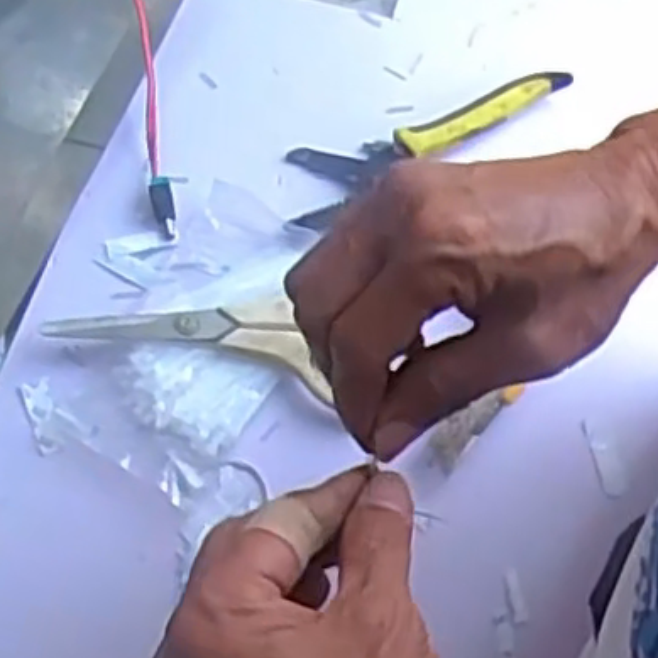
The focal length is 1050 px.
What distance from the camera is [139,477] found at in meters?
0.51

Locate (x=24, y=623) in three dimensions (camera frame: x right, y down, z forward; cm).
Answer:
(-14.2, 13.7, 49.2)

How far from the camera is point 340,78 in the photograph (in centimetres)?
59.8

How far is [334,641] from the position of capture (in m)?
0.29

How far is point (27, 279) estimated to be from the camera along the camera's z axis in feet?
1.85

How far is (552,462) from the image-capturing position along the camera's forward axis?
50.9 centimetres

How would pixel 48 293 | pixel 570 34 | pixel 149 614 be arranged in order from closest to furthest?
pixel 149 614 → pixel 48 293 → pixel 570 34

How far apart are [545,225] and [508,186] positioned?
1.8cm

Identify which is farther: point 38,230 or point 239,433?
point 38,230

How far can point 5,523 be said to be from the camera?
1.662 feet

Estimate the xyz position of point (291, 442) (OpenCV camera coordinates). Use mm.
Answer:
(-19, 56, 522)

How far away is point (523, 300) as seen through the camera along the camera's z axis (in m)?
0.32

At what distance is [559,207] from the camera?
324 mm

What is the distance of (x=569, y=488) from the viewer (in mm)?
507

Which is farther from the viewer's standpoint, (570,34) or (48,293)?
(570,34)

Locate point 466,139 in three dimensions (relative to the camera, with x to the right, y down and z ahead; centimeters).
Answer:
(7.5, -10.4, 57.2)

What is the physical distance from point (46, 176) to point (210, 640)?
1.181ft

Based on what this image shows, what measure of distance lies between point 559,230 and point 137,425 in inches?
10.52

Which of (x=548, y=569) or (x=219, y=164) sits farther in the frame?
(x=219, y=164)

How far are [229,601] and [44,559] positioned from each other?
0.762 ft

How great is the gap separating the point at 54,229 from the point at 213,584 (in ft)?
1.06

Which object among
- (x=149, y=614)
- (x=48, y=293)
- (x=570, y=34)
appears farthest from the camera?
(x=570, y=34)

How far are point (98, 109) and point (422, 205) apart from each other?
342 millimetres
